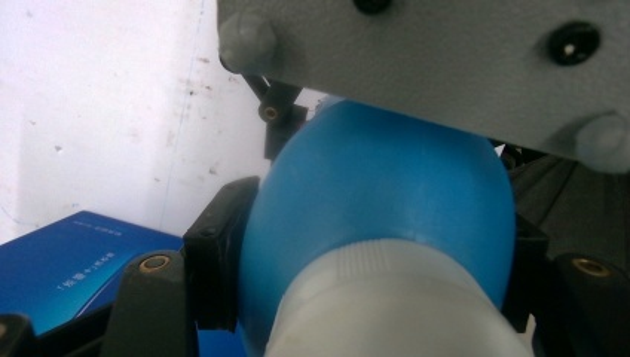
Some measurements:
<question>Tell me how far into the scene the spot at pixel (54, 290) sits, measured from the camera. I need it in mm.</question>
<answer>Maybe 223 mm.</answer>
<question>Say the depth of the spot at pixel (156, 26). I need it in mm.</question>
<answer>Around 286 mm.</answer>
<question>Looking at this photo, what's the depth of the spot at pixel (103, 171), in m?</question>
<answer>Somewhere near 0.324 m.</answer>
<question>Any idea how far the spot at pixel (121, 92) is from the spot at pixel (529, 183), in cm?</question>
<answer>~50.0 cm</answer>
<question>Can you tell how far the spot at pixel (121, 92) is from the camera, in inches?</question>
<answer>Its depth is about 11.9 in.</answer>
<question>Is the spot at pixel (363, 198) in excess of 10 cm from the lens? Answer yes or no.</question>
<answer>no</answer>
